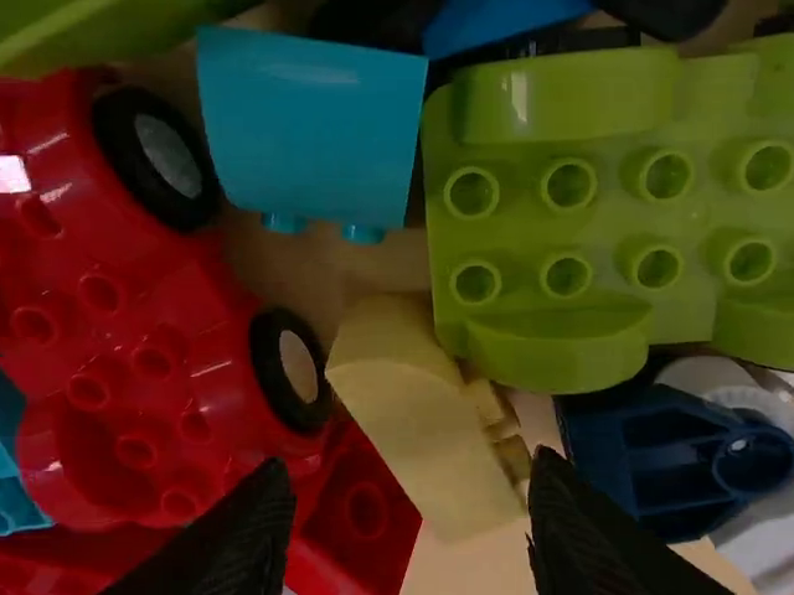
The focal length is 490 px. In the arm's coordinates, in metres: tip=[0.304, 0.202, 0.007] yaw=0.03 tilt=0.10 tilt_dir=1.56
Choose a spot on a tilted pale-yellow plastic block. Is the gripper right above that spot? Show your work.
Tilted pale-yellow plastic block: pixel (422, 434)
Going straight down, the gripper lands at: (410, 477)
Offset right in the image ≈ 0.002 m
Offset up in the image ≈ 0.011 m
Image right, in the arm's axes = (cos(yaw), sin(yaw)) = (cos(0.03), sin(0.03)) = (1.000, 0.030)
Image up, in the arm's axes = (-sin(yaw), cos(yaw)) = (-0.030, 1.000)
Move = offset right × image right + offset up × image up = 0.002 × (1.000, 0.030) + 0.011 × (-0.030, 1.000) = (0.002, 0.011) m
New position = tip + move = (0.304, 0.202) + (0.002, 0.011) = (0.306, 0.213) m
Length of the move = √(0.002² + 0.011²) = 0.011 m
Lined up (within 0.02 m)? 0.011 < 0.02, so yes
